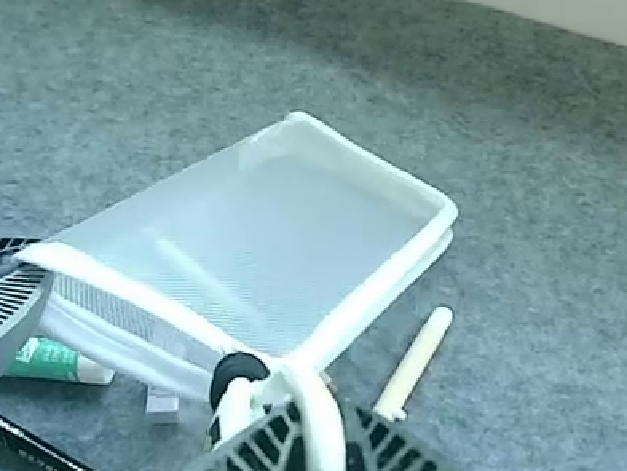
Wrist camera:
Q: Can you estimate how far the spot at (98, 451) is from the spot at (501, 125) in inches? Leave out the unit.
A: 12.0
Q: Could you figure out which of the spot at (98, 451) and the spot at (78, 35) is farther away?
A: spot at (78, 35)
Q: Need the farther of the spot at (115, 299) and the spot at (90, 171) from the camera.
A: spot at (90, 171)
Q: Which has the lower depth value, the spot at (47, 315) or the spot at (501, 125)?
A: spot at (47, 315)
